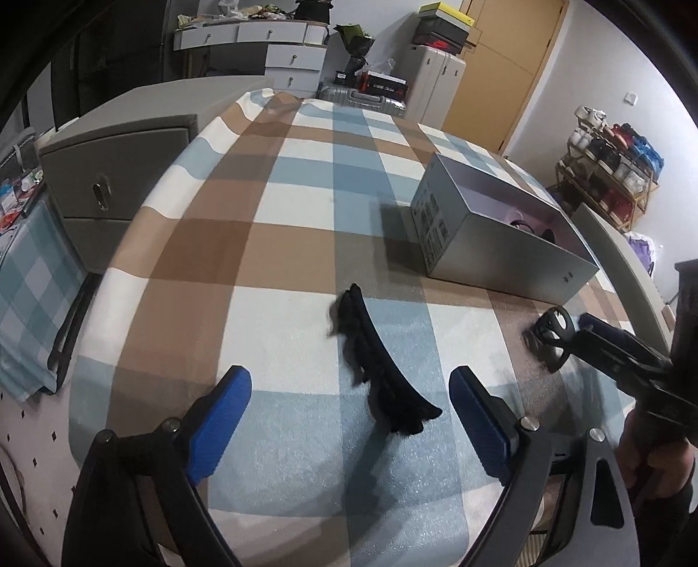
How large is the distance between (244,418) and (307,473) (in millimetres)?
39

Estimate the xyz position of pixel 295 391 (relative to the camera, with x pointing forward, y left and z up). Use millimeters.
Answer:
(126, 27, -46)

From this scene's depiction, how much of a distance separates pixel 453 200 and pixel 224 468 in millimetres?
205

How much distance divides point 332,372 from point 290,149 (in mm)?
268

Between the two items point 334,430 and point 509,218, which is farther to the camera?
point 509,218

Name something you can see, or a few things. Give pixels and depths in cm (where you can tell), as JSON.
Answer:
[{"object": "grey cabinet", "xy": [114, 175]}, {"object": "shoe rack", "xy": [607, 172]}, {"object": "long black hair clip", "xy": [380, 362], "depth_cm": 13.7}, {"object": "checked cloth", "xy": [284, 227], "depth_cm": 19.4}, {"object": "box", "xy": [502, 244], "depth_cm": 16.5}]

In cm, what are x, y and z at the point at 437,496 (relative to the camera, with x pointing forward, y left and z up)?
(10.5, -4.5, -10.1)

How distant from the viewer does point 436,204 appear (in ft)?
0.631

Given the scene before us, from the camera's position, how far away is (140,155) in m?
0.240

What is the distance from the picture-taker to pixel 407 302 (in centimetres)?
17.7

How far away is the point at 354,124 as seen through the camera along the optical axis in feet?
1.287

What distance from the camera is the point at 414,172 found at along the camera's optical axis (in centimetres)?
31.3

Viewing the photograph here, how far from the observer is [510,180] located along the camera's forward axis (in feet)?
1.426

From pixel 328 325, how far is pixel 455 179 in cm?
18.3

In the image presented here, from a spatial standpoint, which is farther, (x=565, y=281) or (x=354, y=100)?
(x=354, y=100)

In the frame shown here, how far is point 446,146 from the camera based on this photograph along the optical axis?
0.443m

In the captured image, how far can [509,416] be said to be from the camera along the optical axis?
72 millimetres

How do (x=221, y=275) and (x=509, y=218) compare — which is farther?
(x=509, y=218)
